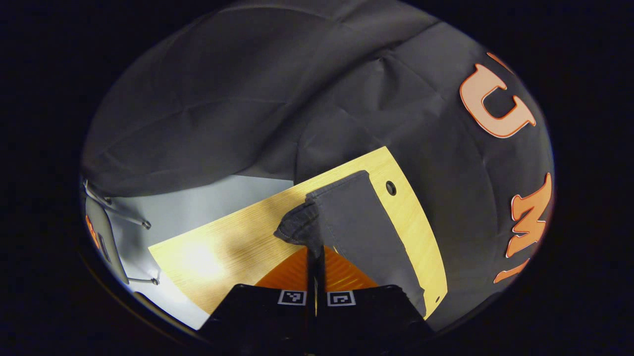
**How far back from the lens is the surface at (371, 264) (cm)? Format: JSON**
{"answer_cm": 32.3}

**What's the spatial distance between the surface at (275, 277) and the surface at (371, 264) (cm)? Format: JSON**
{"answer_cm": 32.8}

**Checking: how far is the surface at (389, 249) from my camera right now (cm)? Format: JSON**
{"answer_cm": 36.9}

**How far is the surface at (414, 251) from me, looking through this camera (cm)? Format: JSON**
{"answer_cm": 41.9}

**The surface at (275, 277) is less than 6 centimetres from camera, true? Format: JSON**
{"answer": false}

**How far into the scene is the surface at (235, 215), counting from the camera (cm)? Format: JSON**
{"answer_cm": 25.4}

